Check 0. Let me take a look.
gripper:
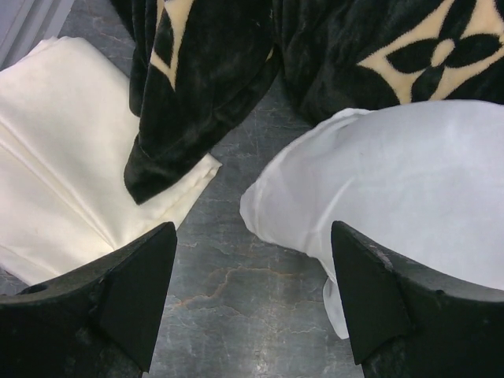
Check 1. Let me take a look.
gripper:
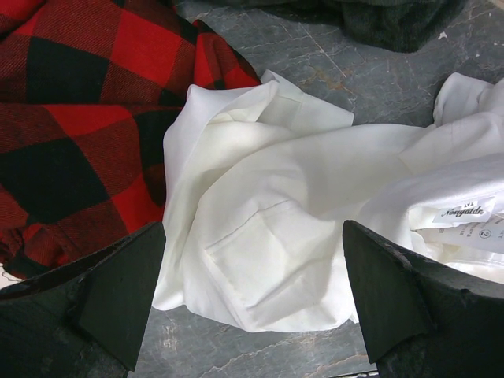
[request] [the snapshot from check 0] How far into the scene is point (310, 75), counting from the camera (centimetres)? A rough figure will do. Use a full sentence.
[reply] The camera is separated from point (310, 75) by 35cm.
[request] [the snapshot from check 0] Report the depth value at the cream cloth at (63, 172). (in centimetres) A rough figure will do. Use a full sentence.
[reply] As far as I can tell, the cream cloth at (63, 172) is 32cm from the camera.
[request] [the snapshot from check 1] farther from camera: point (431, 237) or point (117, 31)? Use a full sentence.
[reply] Between point (117, 31) and point (431, 237), the one that lies farther from the camera is point (431, 237).
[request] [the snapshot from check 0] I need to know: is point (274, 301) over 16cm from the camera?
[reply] Yes.
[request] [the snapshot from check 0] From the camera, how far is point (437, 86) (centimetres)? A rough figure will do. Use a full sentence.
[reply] The image puts point (437, 86) at a depth of 31cm.
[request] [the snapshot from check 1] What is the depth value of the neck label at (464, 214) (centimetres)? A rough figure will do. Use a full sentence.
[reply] The distance from the camera to the neck label at (464, 214) is 20cm.
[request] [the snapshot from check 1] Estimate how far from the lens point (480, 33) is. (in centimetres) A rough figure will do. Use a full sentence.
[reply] As far as I can tell, point (480, 33) is 33cm from the camera.
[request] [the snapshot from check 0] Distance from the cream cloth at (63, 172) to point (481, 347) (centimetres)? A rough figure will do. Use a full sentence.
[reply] Between point (481, 347) and the cream cloth at (63, 172), the distance is 37cm.
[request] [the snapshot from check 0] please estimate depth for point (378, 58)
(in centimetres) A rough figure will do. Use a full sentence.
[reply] The camera's distance to point (378, 58) comes out to 30cm.
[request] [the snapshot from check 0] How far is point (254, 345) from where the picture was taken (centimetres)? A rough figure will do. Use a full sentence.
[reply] Point (254, 345) sits 35cm from the camera.
